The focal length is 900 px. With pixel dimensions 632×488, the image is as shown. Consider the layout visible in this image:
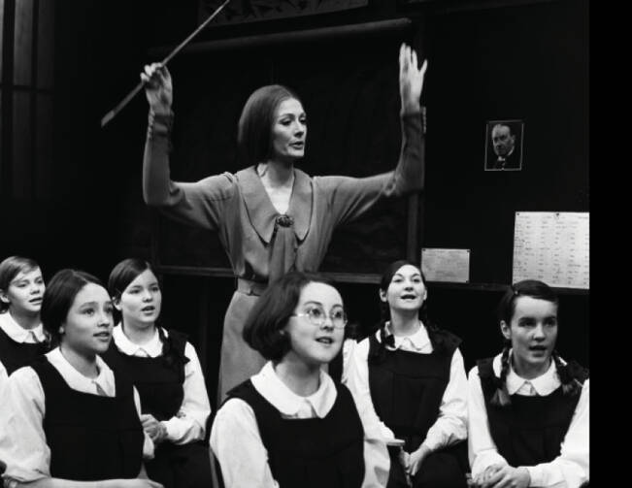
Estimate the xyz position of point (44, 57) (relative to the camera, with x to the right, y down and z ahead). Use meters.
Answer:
(-1.02, -0.70, 3.38)

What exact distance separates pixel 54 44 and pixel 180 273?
1.00 m

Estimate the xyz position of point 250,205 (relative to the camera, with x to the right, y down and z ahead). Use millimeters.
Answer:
(-147, -88, 2041)

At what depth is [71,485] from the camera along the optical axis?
74.2 inches

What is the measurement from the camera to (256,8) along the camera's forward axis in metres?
3.34

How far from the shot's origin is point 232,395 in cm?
169

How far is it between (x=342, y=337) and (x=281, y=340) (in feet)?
0.39

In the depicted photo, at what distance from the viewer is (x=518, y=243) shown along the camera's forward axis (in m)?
2.94

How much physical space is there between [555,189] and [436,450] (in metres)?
0.93

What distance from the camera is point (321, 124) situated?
10.8 ft

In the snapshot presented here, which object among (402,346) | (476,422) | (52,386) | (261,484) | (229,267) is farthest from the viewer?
(229,267)

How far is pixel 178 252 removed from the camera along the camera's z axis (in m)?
3.64

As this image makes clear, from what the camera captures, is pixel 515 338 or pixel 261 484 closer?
pixel 261 484

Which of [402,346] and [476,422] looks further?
[402,346]

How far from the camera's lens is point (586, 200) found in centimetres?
283

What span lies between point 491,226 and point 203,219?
4.22ft

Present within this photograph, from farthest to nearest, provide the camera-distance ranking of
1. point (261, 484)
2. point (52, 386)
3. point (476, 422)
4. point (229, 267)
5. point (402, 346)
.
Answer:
point (229, 267) → point (402, 346) → point (476, 422) → point (52, 386) → point (261, 484)

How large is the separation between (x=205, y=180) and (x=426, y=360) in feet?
3.39

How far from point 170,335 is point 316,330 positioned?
3.63ft

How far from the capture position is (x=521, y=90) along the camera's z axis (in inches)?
115

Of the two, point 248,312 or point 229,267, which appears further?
point 229,267

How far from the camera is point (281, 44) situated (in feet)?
10.9

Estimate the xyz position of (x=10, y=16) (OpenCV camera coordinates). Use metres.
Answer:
(-1.11, -0.83, 3.29)
